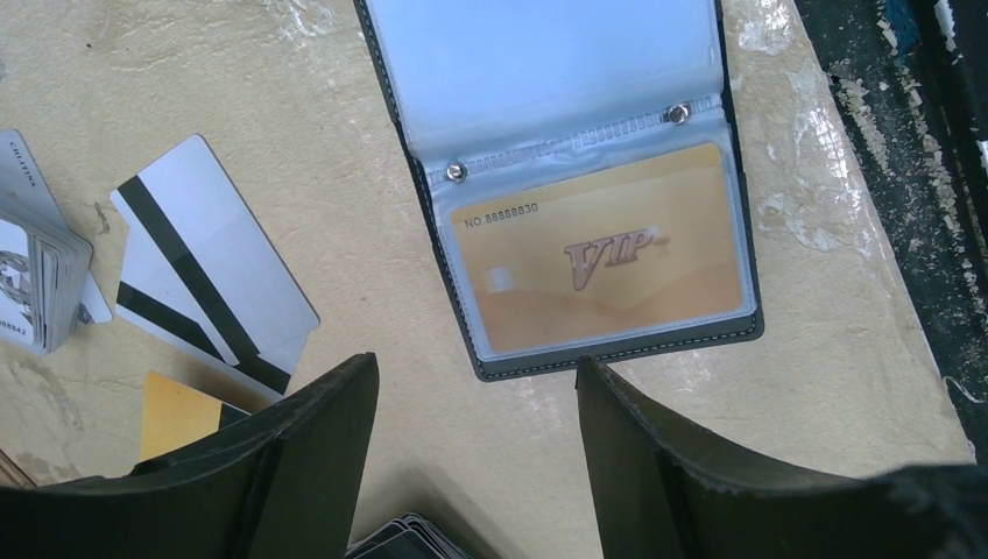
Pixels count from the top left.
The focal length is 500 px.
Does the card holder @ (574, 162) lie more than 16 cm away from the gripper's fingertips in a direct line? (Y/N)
N
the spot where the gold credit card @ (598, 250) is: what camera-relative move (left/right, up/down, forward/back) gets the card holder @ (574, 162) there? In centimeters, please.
right: 0.8 / down: 2.7 / forward: 0.6
